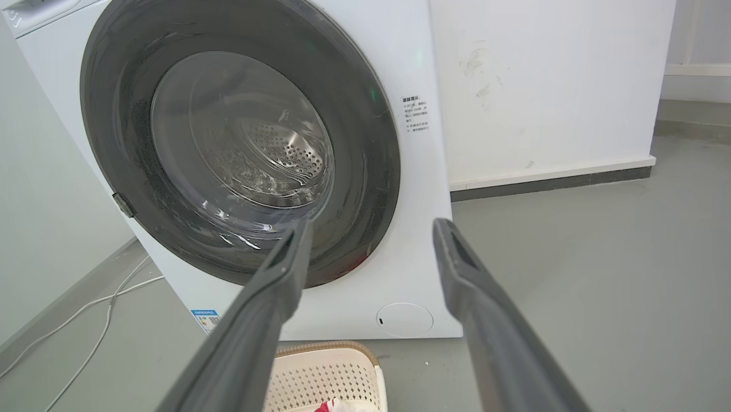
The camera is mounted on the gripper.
Do you think the spot at pixel (56, 404) or the spot at pixel (46, 50) is closer to the camera? Answer in a sentence.
=> That's the spot at pixel (46, 50).
Do you think the spot at pixel (476, 176) or the spot at pixel (207, 369) is closer to the camera? Answer in a sentence.
=> That's the spot at pixel (207, 369).
Please tell me the depth of the spot at pixel (109, 47) as seen from the camera. Tell me briefly.
=> Roughly 39.3 centimeters from the viewpoint.
